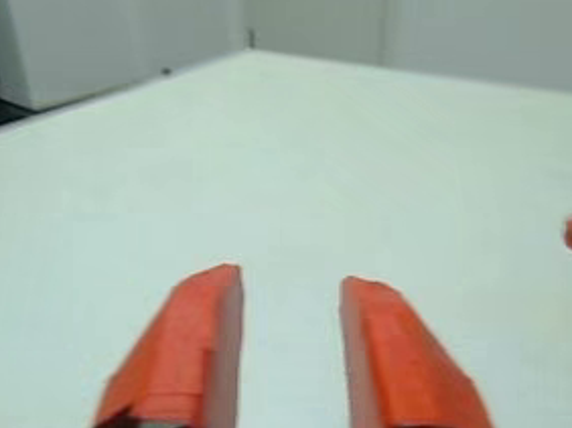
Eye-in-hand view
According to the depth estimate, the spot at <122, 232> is 45.3 centimetres from the camera.
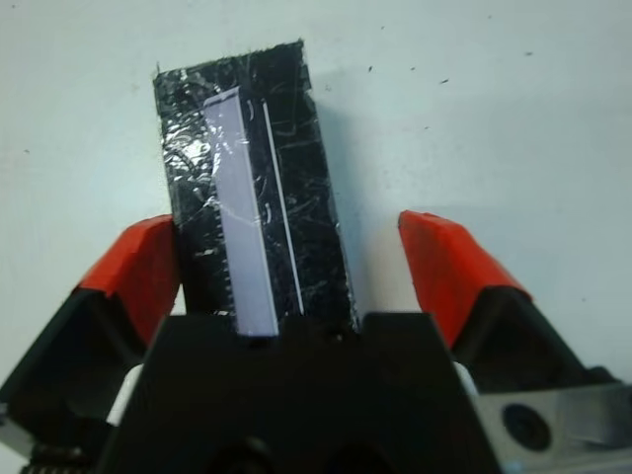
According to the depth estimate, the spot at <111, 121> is 14.7 centimetres from the camera.
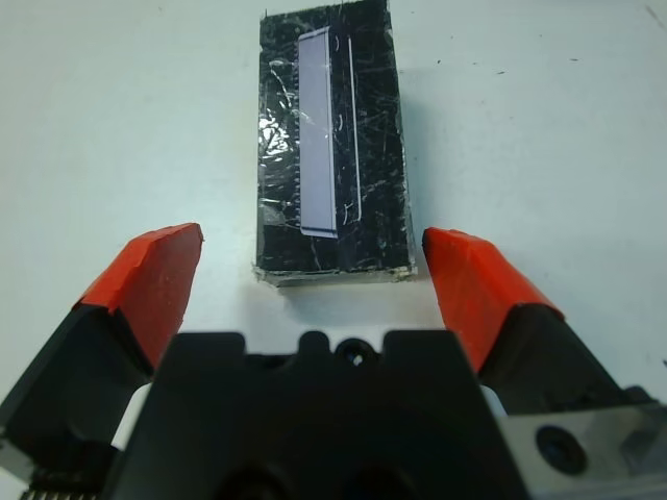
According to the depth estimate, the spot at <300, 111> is 11.9 centimetres from the camera.
